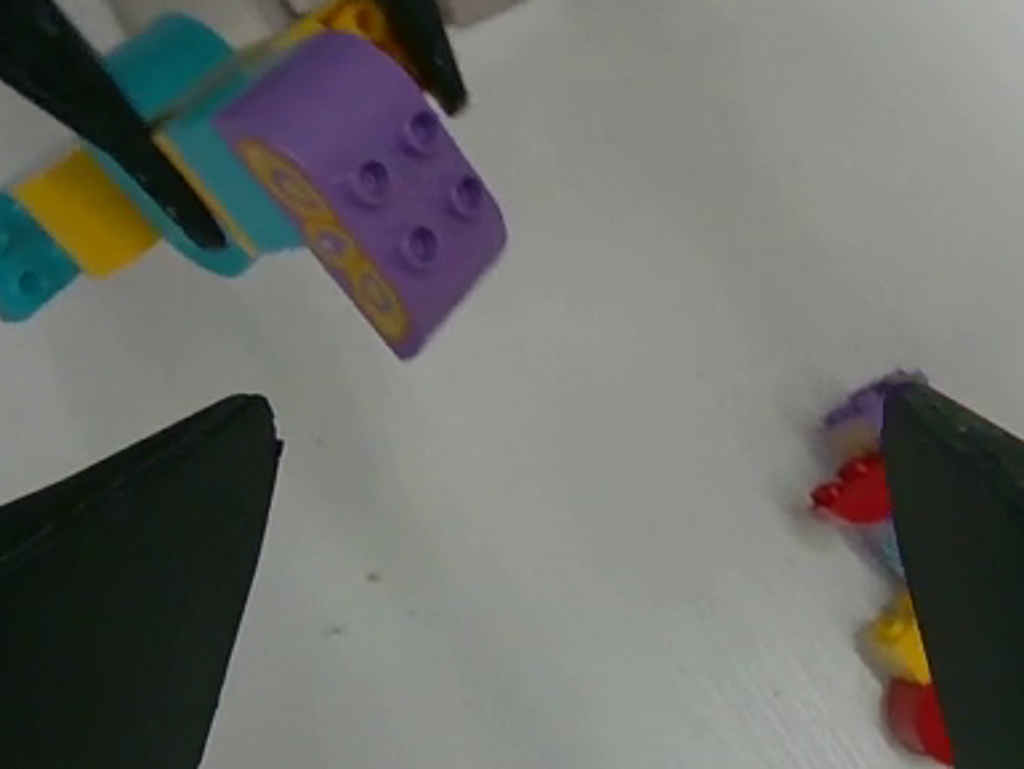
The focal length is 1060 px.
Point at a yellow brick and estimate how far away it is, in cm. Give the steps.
Position in the image: (73, 200)
Endpoints: (46, 169), (128, 263)
Span in pixels = √((128 - 46)² + (263 - 169)²) = 125 px
Real span ≈ 3.2 cm
Depth = focal length · real span / span in pixels = 1060 · 3.2 / 125 = 27.1 cm
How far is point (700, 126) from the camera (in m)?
0.57
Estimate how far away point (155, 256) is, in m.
0.54
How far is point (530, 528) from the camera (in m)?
0.48
